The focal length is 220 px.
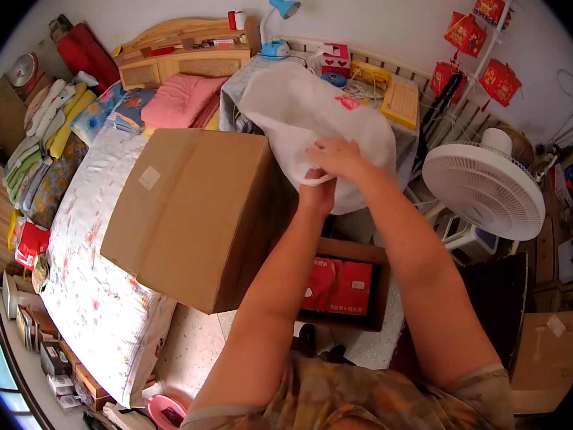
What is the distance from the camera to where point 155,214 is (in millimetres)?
504

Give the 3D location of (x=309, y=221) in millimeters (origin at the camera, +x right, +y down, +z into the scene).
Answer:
(36, 10, 350)

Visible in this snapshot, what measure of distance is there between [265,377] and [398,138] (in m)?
0.833

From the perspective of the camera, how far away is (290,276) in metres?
0.300

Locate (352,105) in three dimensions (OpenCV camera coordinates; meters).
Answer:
(0.157, -0.265, 0.467)

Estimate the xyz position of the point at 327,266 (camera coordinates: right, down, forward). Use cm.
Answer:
(19.4, 24.0, 100.2)

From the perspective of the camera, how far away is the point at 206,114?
1067 mm

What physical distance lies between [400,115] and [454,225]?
2.633ft

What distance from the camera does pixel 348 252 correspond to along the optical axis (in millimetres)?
1004

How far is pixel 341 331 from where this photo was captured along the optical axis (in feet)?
3.643

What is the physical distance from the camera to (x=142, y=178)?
57.1 centimetres

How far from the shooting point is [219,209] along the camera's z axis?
49.7 cm

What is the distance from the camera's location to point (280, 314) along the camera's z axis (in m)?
0.265

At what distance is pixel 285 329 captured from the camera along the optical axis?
26.1cm
